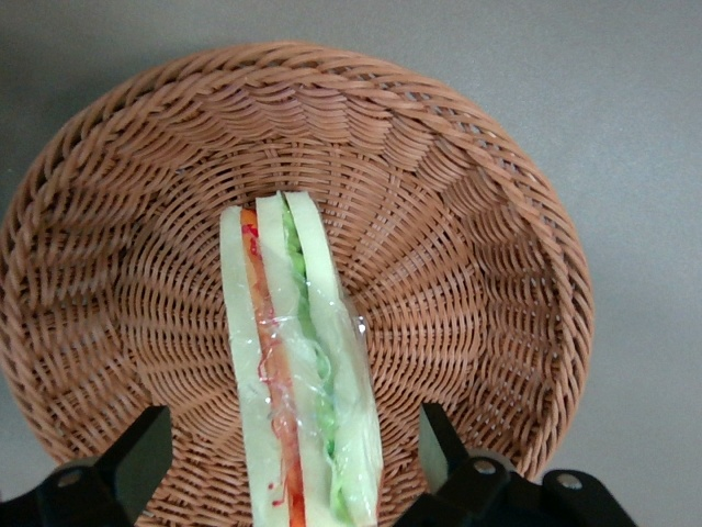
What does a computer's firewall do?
A firewall monitors network traffic and blocks connections that its rules don't allow.
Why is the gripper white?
The gripper isn't white; it is black.
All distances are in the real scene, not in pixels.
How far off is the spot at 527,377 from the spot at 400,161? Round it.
13 cm
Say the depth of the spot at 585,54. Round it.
21 cm
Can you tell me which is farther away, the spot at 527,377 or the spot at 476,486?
the spot at 527,377
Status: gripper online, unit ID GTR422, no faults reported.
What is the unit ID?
The unit ID is GTR422.
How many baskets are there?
There is one basket.
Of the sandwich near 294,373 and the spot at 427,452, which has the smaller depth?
the spot at 427,452
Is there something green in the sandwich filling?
Yes, there is a green leafy layer in it.
